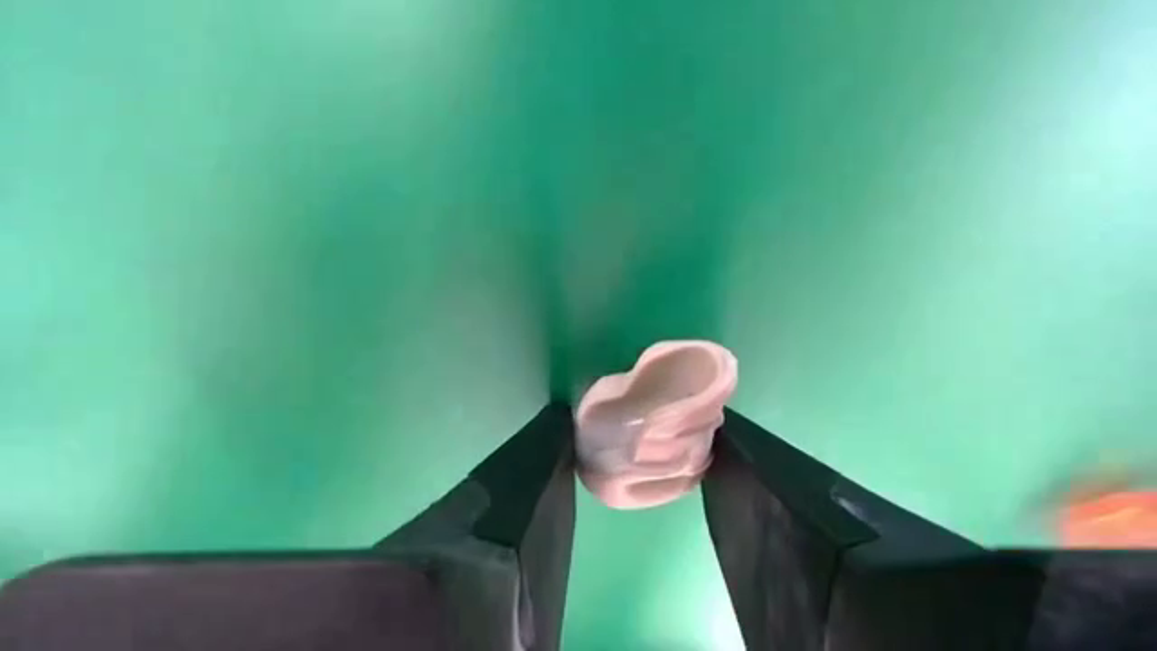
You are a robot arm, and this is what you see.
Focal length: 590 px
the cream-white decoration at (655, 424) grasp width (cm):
2.3
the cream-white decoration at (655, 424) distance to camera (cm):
9.1
